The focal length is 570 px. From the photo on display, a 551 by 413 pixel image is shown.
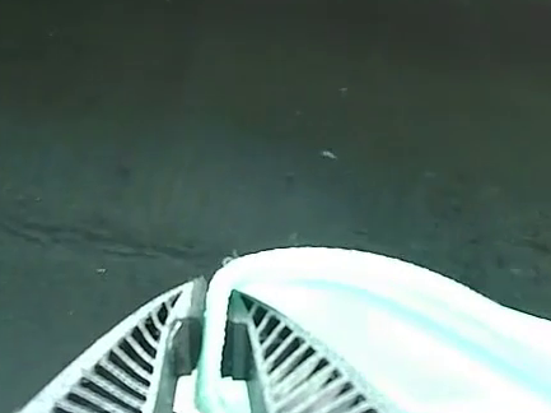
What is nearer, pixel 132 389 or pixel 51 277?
pixel 132 389

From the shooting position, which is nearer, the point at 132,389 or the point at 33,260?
the point at 132,389

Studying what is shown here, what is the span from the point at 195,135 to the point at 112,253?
9.3 cm

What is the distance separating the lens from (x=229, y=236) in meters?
0.339

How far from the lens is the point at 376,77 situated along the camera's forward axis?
37.0 centimetres

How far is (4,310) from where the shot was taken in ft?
1.140

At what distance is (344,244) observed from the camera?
1.053ft

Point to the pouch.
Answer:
(439, 362)

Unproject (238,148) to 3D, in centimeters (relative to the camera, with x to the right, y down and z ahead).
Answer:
(-2.3, -3.7, 36.8)

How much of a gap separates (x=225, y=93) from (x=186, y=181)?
70 mm

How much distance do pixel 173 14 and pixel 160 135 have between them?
10.8 centimetres

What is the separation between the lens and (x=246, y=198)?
0.349 meters

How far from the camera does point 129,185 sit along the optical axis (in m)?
0.372

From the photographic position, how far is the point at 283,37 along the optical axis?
1.322ft

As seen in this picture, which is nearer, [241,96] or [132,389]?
[132,389]

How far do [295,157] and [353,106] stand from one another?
5.0 centimetres

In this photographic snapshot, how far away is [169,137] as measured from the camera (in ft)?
1.260

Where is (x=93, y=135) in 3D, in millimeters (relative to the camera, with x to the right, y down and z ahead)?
(-124, -48, 398)
